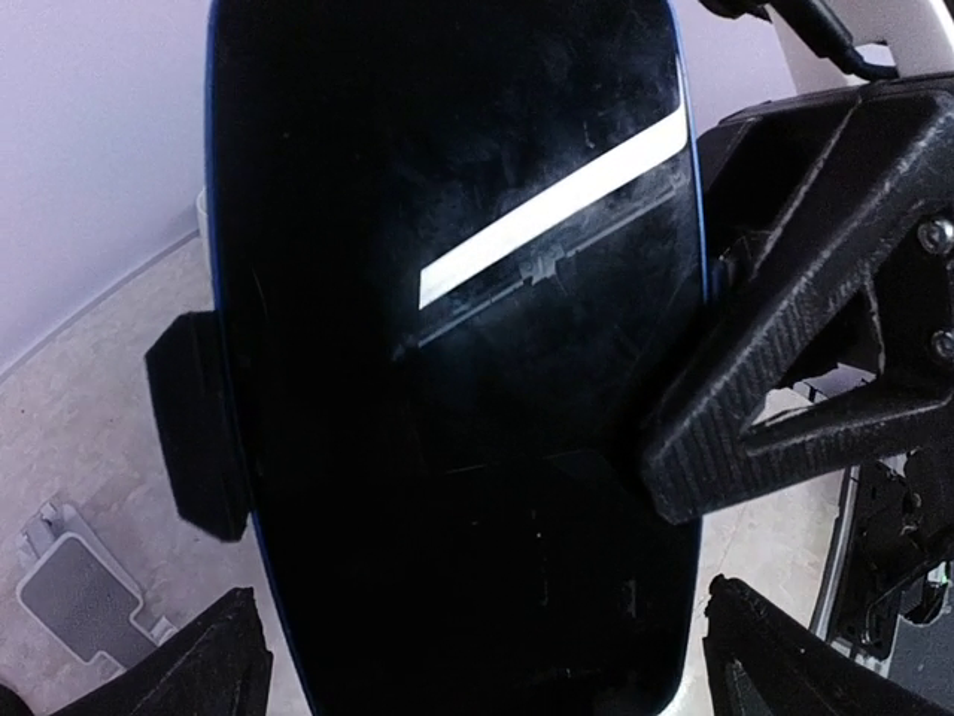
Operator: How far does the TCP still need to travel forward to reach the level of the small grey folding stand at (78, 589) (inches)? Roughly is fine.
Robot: 4 in
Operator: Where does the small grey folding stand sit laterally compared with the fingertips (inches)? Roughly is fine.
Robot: left 10 in
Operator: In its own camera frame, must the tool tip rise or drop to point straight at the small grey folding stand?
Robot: down
